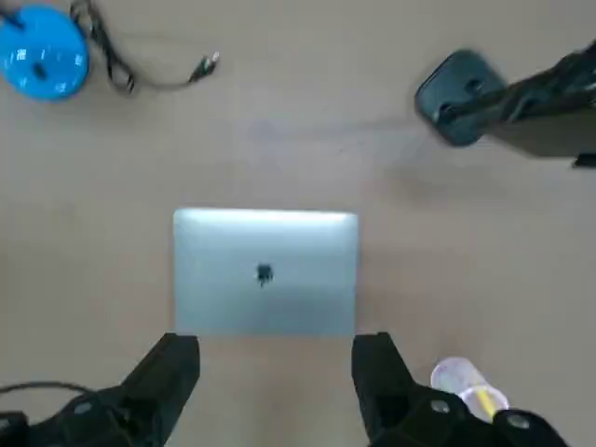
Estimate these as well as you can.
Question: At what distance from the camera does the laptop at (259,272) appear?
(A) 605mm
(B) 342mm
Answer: A

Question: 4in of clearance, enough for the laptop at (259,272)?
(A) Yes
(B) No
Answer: B

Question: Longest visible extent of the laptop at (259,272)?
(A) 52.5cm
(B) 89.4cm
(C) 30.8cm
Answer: C

